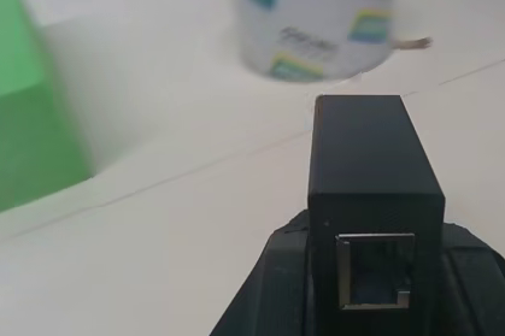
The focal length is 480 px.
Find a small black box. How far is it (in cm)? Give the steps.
Location: (374, 248)
Edge pixels: (312, 272), (438, 272)
Span in the image = 438 - 312 = 126 px
True span ≈ 1.9 cm
Distance = focal length * true span / span in the image = 480 * 1.9 / 126 = 7.2 cm
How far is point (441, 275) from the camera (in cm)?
7.4
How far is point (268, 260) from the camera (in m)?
0.08
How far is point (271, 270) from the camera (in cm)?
7.4
